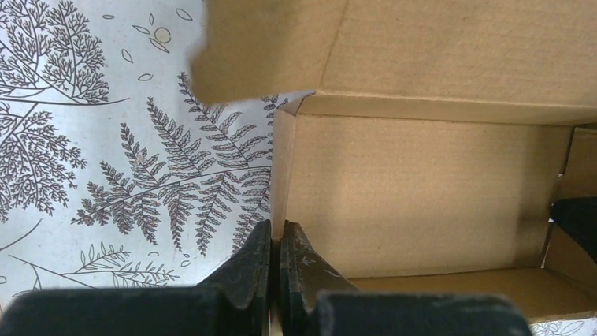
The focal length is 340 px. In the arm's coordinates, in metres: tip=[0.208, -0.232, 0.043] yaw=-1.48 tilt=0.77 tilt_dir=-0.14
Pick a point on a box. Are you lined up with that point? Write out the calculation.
Box: at (452, 130)
Spot straight below the gripper: (267, 214)
Error right in the image ≈ 0.098 m
Error up in the image ≈ 0.045 m
Image right, in the arm's axes = (cos(yaw), sin(yaw)) = (cos(-1.48), sin(-1.48)) = (0.091, -0.996)
Image up, in the arm's axes = (-sin(yaw), cos(yaw)) = (0.996, 0.091)
Move = error right * image right + error up * image up = 0.098 * (0.091, -0.996) + 0.045 * (0.996, 0.091) = (0.054, -0.094) m
Target = tip + move = (0.208, -0.232) + (0.054, -0.094) = (0.262, -0.326) m
Length of the move = sqrt(0.054^2 + (-0.094)^2) = 0.108 m
Lined up (within 0.02 m)? 0.108 >= 0.02, so no
